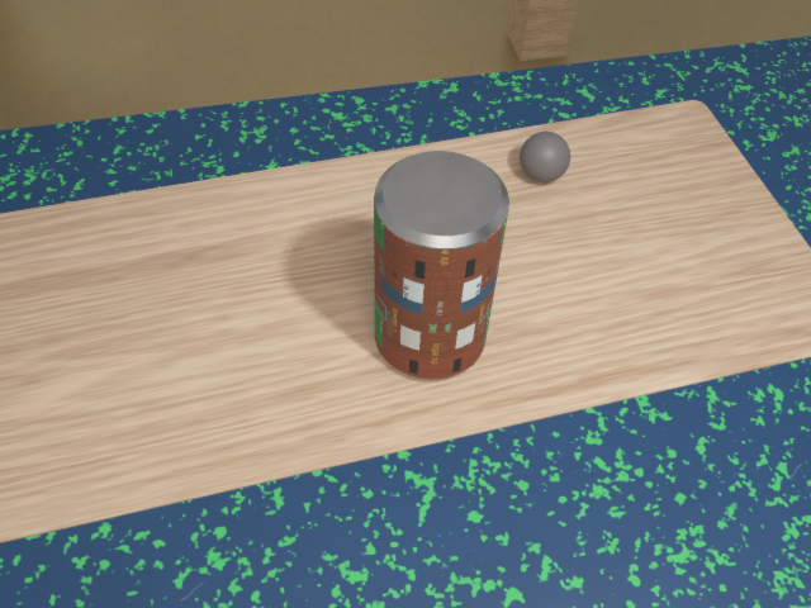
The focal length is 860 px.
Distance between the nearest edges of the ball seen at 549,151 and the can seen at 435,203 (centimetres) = 11.1
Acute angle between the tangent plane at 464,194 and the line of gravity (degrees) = 90
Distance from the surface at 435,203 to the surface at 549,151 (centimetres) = 18.5
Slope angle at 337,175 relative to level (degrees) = 0
